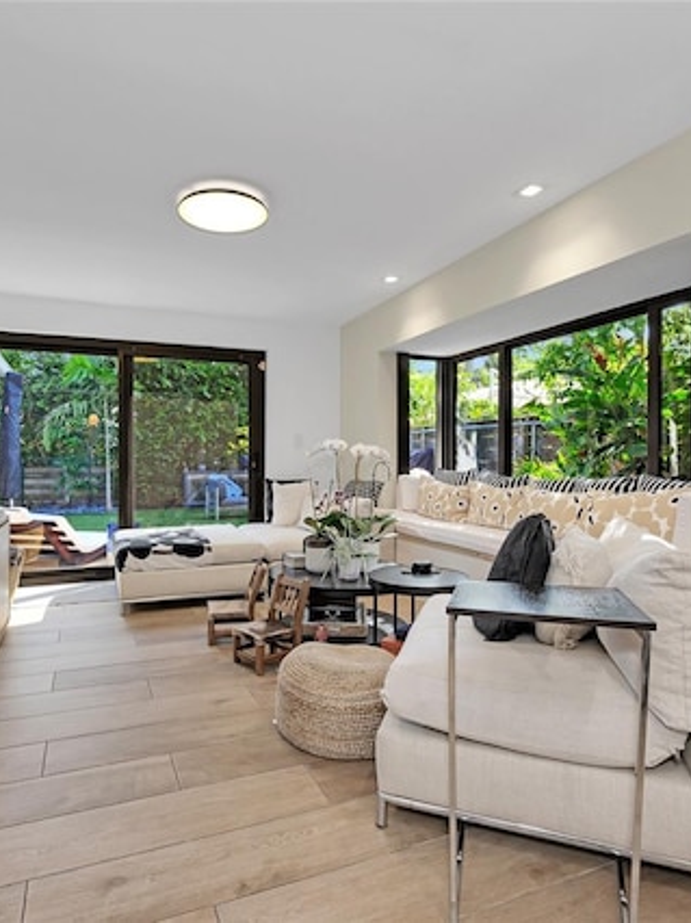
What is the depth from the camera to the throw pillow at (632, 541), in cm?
199.2
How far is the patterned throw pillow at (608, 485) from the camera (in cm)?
342.0
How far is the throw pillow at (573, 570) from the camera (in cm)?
171.6
